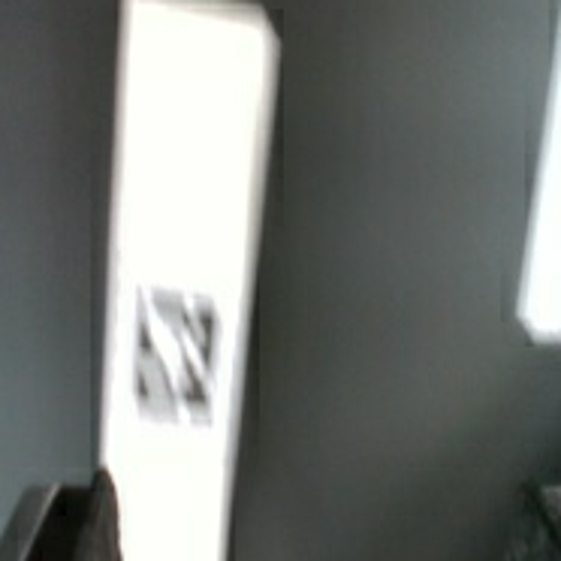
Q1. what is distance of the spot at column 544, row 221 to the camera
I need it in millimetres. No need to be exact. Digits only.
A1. 150

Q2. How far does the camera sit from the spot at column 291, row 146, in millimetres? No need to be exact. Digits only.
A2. 142

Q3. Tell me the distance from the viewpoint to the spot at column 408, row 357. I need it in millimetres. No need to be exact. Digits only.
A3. 155

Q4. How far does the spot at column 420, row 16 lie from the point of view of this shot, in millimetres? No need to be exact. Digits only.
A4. 138

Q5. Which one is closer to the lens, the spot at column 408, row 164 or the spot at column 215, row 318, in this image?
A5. spot at column 215, row 318

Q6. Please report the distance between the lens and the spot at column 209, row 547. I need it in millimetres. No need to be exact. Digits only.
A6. 128

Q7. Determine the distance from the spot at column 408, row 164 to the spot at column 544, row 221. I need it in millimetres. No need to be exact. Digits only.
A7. 46

